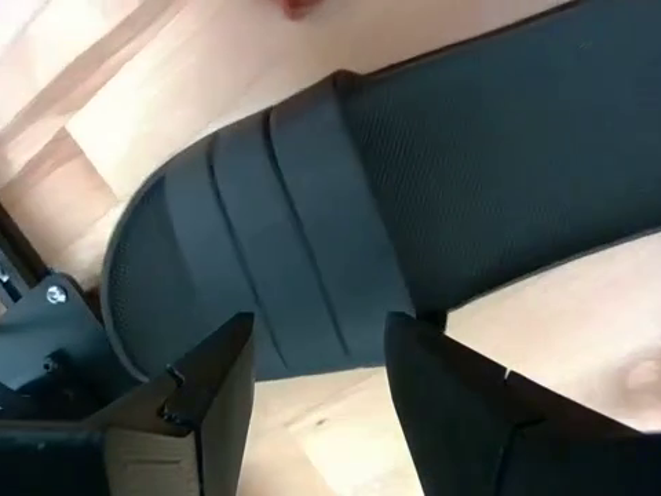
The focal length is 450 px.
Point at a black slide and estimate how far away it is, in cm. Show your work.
Pixel: (446, 171)
Endpoints: (362, 76), (467, 301)
Size in the image = √((467 - 362)² + (301 - 76)²) = 248 px
Real size ≈ 9.3 cm
Depth = focal length · real size / size in the image = 450 · 9.3 / 248 = 16.9 cm
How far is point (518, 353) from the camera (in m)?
0.203
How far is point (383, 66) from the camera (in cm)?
19.2
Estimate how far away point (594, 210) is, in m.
0.158
